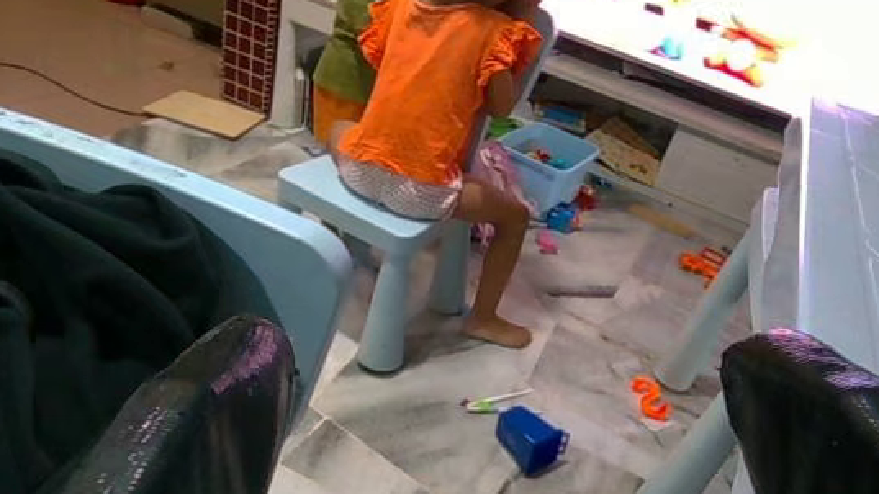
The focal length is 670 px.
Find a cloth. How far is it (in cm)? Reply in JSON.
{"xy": [434, 54], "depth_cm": 108.0}
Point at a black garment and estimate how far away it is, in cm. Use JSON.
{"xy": [67, 291], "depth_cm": 29.8}
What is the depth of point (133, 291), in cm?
30.6
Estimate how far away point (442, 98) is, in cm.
108.9
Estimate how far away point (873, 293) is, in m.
0.355
